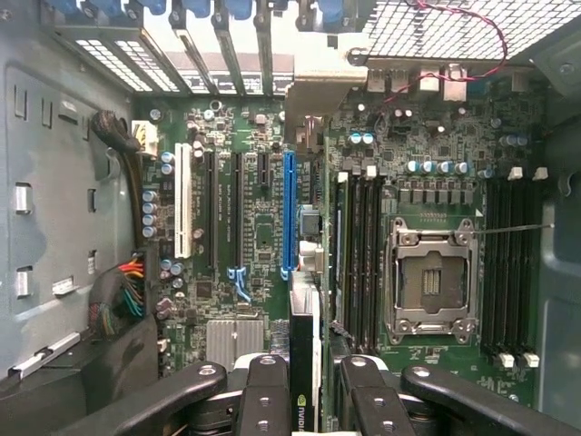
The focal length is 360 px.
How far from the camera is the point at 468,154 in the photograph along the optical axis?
0.937 feet

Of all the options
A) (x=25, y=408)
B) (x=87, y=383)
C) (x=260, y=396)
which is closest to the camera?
(x=260, y=396)

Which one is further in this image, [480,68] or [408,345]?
[408,345]

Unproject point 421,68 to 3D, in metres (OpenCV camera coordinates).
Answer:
(0.095, -0.110, 0.254)

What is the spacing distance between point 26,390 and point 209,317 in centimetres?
14.3

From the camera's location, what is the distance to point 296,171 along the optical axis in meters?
0.28

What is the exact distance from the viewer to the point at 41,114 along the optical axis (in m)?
0.17

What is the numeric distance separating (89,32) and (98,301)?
0.482 ft

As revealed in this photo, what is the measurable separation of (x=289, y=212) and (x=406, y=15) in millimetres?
149

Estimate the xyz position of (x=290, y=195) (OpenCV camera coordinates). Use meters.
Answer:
(0.001, -0.021, 0.279)

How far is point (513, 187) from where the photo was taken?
11.02 inches

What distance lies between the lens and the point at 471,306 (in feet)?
0.95

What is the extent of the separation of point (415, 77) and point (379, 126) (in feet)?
0.14

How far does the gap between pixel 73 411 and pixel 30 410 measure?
20 millimetres

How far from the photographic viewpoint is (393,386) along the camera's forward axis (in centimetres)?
10.0

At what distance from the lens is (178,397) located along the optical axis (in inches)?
3.44

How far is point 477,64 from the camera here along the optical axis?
9.89 inches

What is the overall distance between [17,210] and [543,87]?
36.0cm

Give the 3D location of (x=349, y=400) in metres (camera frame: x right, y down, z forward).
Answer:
(0.015, 0.046, 0.091)

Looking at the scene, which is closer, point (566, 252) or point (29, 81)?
point (29, 81)

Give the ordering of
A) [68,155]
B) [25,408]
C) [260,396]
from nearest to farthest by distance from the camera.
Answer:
[260,396] → [25,408] → [68,155]

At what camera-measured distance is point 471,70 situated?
0.855 feet
